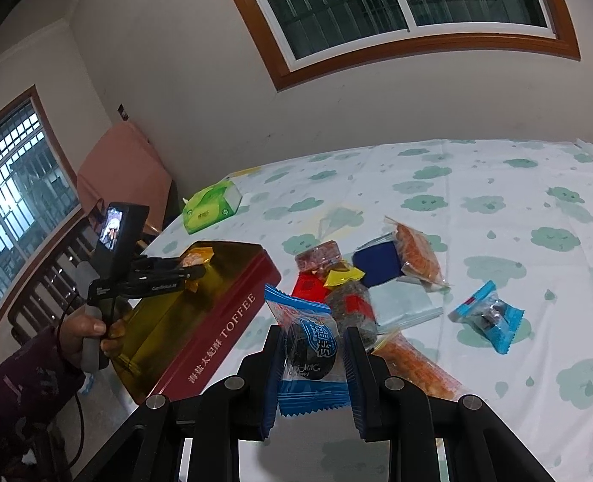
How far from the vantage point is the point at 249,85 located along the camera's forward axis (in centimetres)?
135.1

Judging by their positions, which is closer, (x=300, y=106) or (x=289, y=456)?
(x=289, y=456)

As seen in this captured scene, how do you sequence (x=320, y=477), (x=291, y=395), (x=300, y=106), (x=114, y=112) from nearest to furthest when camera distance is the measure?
(x=291, y=395)
(x=320, y=477)
(x=300, y=106)
(x=114, y=112)

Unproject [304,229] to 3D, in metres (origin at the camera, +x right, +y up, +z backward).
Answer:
(0.012, 0.017, -0.411)

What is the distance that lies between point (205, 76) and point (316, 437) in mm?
1889

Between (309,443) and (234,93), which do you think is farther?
(234,93)

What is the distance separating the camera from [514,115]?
29.38 inches

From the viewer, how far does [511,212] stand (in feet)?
0.840

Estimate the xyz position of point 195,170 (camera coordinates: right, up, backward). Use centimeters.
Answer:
(-89.0, 62.6, -214.4)

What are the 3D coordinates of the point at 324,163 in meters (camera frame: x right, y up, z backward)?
(0.067, 0.192, -0.627)

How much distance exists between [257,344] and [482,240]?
27.9 cm

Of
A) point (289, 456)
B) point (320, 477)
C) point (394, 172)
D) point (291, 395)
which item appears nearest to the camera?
point (291, 395)

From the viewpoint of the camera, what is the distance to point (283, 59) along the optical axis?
1.208 m

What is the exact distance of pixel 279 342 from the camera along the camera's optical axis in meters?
0.103

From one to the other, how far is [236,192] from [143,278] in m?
0.409

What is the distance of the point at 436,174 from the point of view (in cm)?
39.3

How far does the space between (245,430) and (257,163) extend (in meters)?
1.801

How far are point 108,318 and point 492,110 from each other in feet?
4.516

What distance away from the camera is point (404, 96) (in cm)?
99.8

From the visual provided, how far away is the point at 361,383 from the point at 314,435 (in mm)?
136

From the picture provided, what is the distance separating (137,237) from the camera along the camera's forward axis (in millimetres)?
257

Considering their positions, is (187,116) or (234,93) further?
(187,116)

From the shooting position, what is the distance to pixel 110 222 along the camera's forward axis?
0.262 metres
